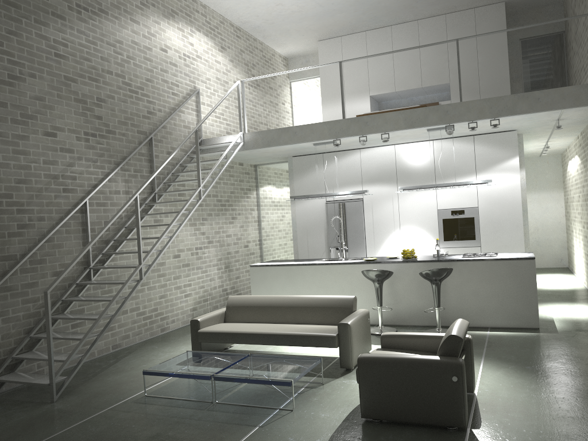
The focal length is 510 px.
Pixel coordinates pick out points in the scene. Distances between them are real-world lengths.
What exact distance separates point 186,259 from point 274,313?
288 cm

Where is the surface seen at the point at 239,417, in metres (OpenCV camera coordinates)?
(-0.48, 1.71, 4.43)

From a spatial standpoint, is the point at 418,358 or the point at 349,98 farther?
the point at 349,98

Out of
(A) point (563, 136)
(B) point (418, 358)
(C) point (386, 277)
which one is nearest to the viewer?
(B) point (418, 358)

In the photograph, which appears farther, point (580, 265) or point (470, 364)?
point (580, 265)

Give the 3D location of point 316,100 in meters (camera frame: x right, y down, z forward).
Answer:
(0.58, -3.13, 13.32)

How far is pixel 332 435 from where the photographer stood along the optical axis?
3.94 meters

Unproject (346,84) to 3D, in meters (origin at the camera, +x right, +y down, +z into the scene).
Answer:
(1.25, -3.23, 12.07)

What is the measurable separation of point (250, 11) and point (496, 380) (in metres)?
8.44

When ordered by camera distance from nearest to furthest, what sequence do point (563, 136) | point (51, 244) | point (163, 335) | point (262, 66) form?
point (51, 244), point (163, 335), point (563, 136), point (262, 66)

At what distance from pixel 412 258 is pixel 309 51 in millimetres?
7306

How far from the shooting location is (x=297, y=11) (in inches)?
415

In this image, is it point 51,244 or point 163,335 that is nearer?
point 51,244

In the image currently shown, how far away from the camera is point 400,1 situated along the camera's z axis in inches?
408

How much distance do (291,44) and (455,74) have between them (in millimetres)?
3994

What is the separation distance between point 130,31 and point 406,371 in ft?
21.7

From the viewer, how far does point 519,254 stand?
753 centimetres

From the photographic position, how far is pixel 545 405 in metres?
4.28

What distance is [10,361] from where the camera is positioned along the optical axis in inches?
222

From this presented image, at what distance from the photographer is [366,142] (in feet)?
29.7

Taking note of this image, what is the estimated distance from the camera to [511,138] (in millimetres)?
8735

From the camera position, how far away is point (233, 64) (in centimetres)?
1080

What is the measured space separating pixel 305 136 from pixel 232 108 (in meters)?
2.68
